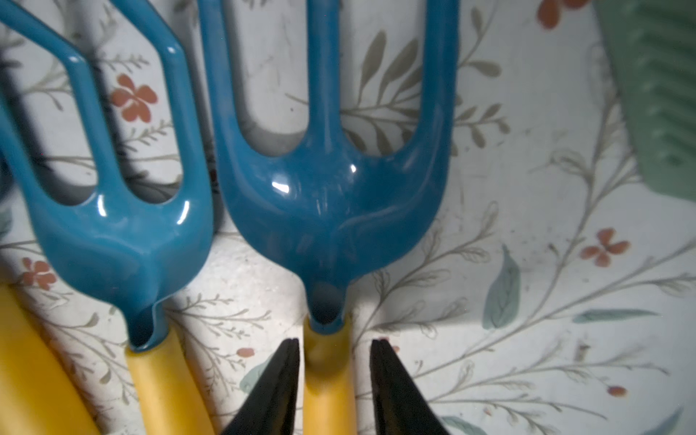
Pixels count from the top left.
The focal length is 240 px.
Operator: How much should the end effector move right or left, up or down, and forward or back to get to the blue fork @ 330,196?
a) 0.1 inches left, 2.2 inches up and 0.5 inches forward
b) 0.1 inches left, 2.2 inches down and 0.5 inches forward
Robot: a
